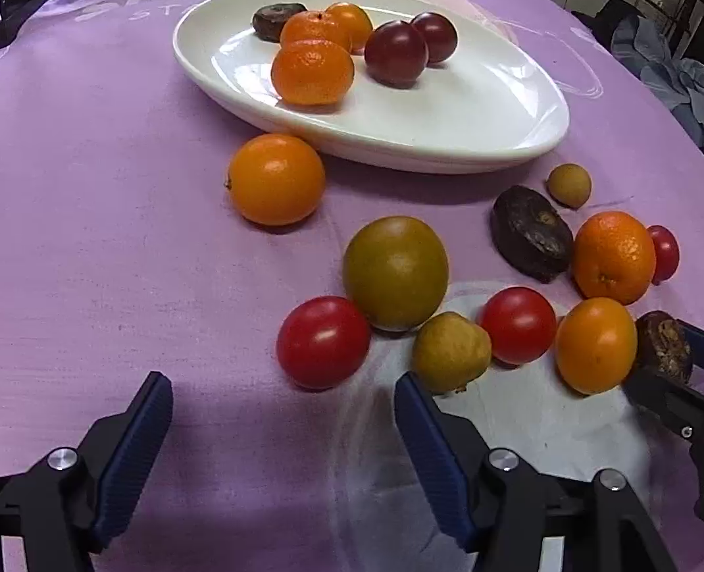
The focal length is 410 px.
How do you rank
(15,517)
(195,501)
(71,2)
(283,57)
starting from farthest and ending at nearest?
(71,2) > (283,57) > (195,501) > (15,517)

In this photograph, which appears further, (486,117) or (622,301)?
(486,117)

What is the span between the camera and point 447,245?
0.176 metres

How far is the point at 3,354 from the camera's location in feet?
0.353

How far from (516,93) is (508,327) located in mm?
203

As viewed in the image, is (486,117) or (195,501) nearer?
(195,501)

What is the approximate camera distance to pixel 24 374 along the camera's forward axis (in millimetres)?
107

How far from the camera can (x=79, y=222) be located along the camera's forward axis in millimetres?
145

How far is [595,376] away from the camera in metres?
0.132

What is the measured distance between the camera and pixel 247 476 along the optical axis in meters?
0.112

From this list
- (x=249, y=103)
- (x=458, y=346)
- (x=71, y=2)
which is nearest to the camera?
(x=458, y=346)

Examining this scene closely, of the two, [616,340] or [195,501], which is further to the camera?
[616,340]

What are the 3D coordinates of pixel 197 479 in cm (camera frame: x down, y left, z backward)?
(6.0, 4.5, -10.8)

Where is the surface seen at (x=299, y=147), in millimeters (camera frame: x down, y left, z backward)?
(-53, 19, -149)

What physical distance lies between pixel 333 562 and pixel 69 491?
0.081 m

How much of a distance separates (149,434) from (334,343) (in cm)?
5.8

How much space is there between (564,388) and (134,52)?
1.065 ft

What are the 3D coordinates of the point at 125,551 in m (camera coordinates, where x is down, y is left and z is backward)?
(0.083, 0.064, -0.089)

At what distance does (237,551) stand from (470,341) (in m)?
0.098

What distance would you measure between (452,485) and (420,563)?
0.185 feet

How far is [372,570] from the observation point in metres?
0.103

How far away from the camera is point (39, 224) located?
13.9cm

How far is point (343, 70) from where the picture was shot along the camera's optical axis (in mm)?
185
